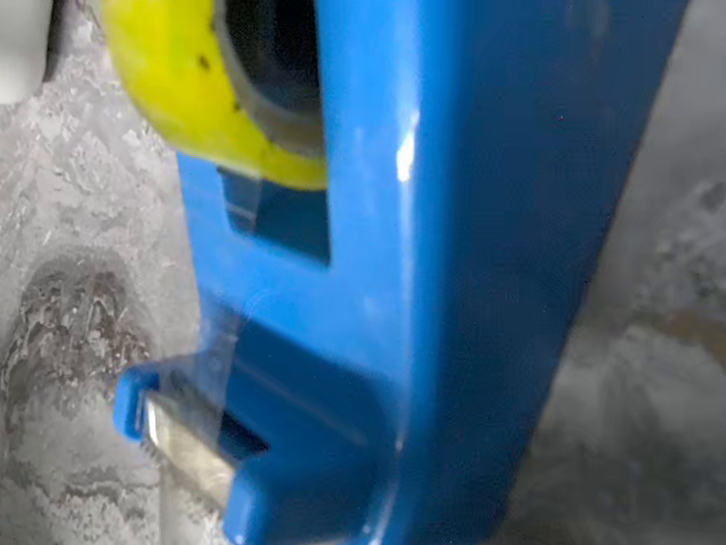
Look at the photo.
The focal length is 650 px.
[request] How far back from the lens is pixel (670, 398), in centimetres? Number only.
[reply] 9.2
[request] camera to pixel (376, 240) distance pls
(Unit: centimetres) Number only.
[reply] 7.7
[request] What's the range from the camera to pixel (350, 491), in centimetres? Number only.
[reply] 8.4
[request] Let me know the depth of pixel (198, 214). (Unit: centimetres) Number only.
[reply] 10.3
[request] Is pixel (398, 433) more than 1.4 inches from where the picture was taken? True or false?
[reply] True.
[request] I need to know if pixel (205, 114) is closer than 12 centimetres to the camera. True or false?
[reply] True.
